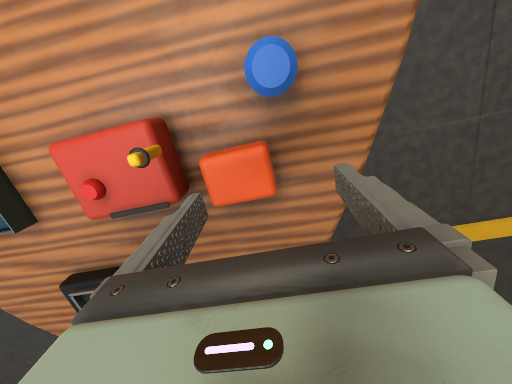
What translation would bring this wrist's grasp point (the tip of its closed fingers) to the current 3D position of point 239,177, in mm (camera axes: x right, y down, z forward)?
(-30, -19, 95)

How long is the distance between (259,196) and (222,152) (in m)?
0.074

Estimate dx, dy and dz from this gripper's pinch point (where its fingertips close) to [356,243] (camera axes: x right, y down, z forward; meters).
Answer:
(0.022, 0.016, -0.117)

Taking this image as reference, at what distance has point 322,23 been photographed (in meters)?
0.249

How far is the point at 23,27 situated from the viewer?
267 millimetres

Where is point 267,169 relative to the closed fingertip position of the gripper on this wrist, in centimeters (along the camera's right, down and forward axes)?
(0.5, -2.8, 8.9)

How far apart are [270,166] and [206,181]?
0.084 metres

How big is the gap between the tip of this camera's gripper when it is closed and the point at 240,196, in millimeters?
109

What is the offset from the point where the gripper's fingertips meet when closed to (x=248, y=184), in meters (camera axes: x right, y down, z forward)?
(-0.019, -0.010, 0.098)

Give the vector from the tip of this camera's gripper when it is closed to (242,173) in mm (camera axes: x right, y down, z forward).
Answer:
(-26, -23, 92)

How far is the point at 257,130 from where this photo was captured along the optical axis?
0.298m

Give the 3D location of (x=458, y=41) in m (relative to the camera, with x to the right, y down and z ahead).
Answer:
(0.805, -0.598, 0.882)

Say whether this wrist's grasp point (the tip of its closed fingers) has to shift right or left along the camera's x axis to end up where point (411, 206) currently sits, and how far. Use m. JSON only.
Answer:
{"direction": "right", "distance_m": 0.059}

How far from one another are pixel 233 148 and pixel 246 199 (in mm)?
69

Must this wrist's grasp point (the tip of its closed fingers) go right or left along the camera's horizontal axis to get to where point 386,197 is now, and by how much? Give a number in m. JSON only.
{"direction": "right", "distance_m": 0.055}

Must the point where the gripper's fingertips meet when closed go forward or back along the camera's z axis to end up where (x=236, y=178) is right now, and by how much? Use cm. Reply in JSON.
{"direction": "forward", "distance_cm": 9.5}

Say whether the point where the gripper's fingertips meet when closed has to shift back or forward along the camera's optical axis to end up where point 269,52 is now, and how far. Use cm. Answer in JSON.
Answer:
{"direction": "forward", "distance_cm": 3.6}

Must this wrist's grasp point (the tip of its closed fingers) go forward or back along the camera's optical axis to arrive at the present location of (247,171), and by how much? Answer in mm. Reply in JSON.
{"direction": "forward", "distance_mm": 91}

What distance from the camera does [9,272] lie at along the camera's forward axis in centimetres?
42.5

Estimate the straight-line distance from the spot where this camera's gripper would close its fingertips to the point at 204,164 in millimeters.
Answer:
122
